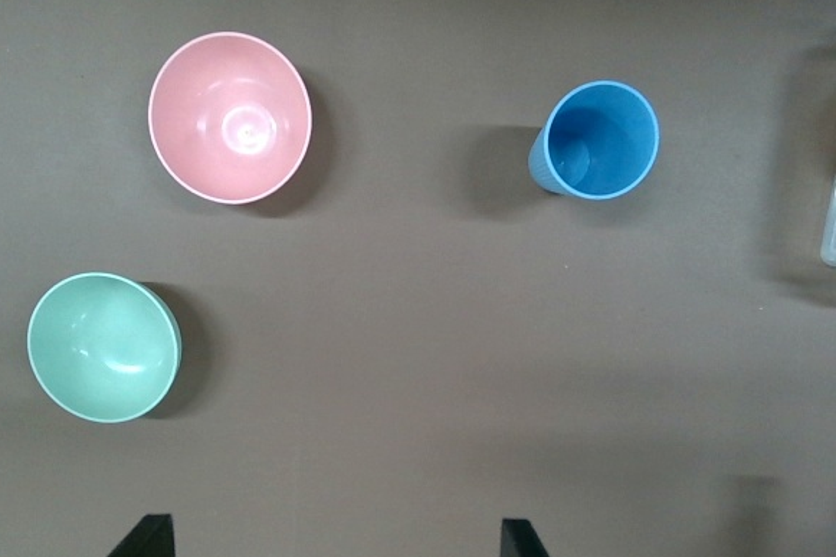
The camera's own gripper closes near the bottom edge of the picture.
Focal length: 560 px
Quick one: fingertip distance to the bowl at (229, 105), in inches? Approximately 17.1 in.
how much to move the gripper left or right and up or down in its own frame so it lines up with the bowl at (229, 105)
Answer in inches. Left: 4.7 in, up: 8.6 in.
